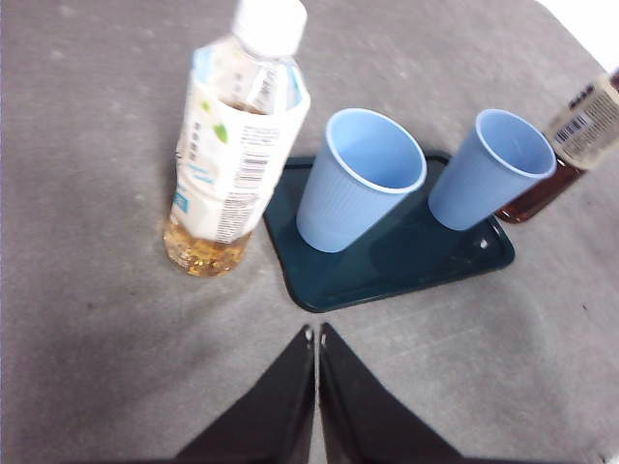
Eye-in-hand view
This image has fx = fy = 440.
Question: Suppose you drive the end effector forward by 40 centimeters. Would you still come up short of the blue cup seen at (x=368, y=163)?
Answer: no

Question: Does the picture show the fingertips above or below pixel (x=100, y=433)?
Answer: above

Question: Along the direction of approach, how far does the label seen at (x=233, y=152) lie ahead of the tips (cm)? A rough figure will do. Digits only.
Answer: 12

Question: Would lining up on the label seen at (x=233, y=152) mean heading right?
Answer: no

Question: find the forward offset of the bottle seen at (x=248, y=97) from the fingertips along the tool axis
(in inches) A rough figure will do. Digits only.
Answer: 5

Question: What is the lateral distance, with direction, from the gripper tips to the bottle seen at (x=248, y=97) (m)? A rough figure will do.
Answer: 0.04 left

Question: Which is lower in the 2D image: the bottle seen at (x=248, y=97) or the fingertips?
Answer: the fingertips

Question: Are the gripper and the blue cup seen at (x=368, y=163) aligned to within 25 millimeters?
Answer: no

